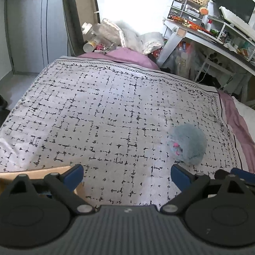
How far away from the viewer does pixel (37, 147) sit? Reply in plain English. The camera is 11.8 inches from pixel (37, 147).
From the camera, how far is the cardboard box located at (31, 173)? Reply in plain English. Somewhere near 7.1 inches.
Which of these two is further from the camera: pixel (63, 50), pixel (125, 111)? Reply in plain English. Pixel (63, 50) is further away.
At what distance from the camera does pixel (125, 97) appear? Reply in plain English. That's 18.2 inches.
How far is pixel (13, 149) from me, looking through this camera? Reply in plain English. Close to 10.8 inches.
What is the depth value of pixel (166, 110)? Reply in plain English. Approximately 17.6 inches.
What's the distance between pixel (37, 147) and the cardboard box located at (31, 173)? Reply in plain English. Around 5.5 inches.
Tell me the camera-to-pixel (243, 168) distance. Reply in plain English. That's 14.4 inches.
